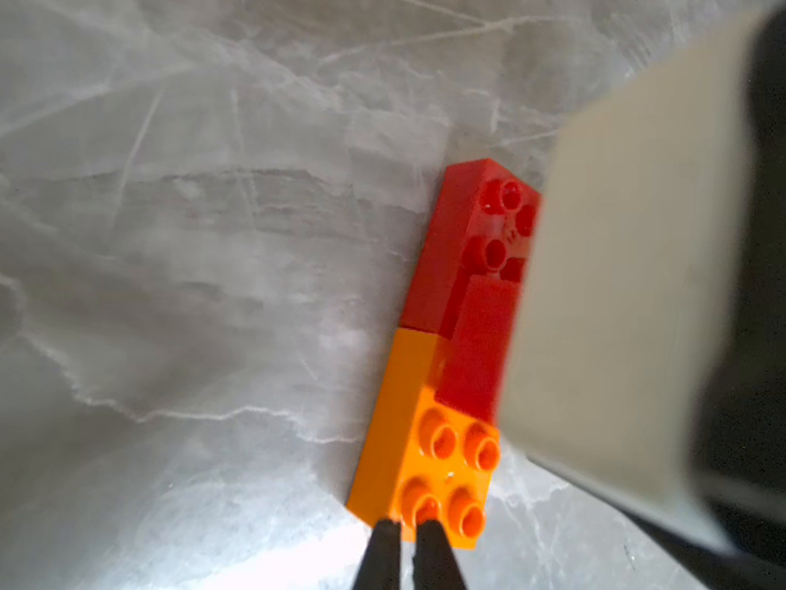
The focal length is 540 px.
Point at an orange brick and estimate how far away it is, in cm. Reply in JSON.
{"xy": [427, 464], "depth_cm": 13.7}
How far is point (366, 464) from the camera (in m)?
0.144
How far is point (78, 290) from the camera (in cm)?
11.0
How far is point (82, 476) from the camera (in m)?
0.110
